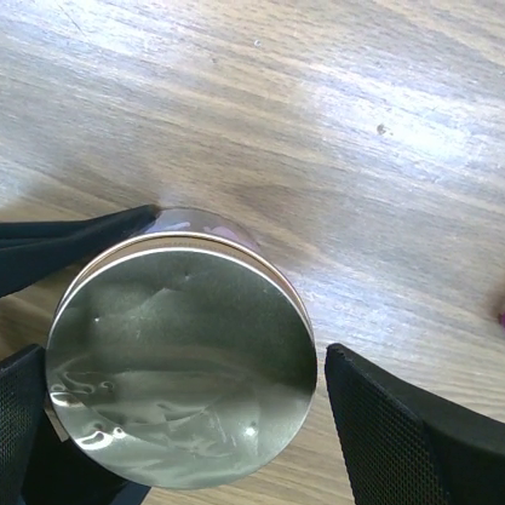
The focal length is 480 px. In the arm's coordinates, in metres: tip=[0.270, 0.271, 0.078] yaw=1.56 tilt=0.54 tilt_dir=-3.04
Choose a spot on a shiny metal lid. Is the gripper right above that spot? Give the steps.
Shiny metal lid: pixel (182, 354)
Going straight down, the gripper lands at: (183, 356)
Error right in the image ≈ 0.000 m
Error up in the image ≈ 0.005 m
Image right, in the arm's axes = (cos(yaw), sin(yaw)) = (cos(1.56), sin(1.56)) = (0.011, 1.000)
Image up, in the arm's axes = (-sin(yaw), cos(yaw)) = (-1.000, 0.011)
Move = error right × image right + error up × image up = 0.000 × (0.011, 1.000) + 0.005 × (-1.000, 0.011) = (-0.005, 0.000) m
New position = tip + move = (0.270, 0.271) + (-0.005, 0.000) = (0.265, 0.271) m
Distance to move = √((-0.005)² + 0.000²) = 0.005 m
Lined up (within 0.02 m)? 0.005 < 0.02, so yes
